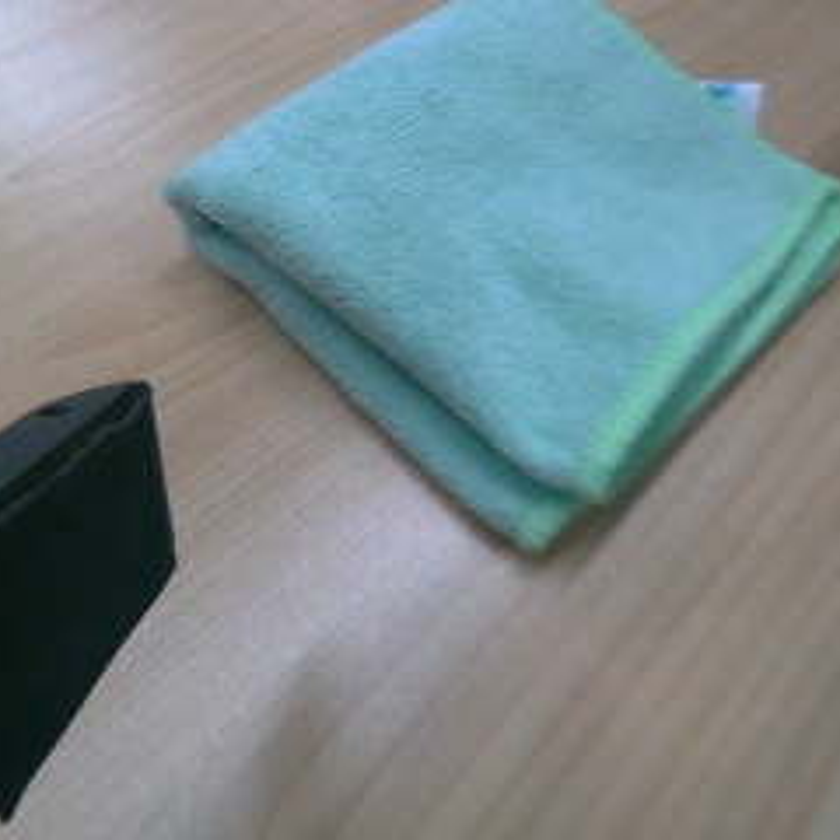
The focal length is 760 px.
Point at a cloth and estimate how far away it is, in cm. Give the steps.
Location: (519, 264)
Opposite edges: (359, 57), (711, 398)
Span in the image = √((711 − 359)² + (398 − 57)²) = 490 px
True span ≈ 11.4 cm
Distance from the camera = focal length × true span / span in the image = 760 × 11.4 / 490 = 17.7 cm
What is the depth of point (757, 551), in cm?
16.2
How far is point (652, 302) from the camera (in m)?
0.168
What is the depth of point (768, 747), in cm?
14.3
